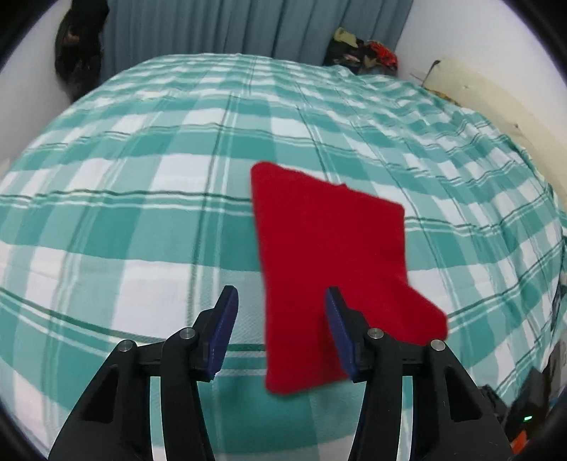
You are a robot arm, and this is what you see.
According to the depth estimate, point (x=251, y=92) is 20.7 in from the camera.
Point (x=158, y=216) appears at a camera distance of 9.0 in.
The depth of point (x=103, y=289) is 6.4 in.
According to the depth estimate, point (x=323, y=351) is 6.9 in from the camera.
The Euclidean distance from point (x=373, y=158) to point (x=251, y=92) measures 15.0 in.
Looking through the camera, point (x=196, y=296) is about 7.3 in away.
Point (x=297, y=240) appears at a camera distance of 9.3 in.
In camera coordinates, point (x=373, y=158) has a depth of 17.5 in.
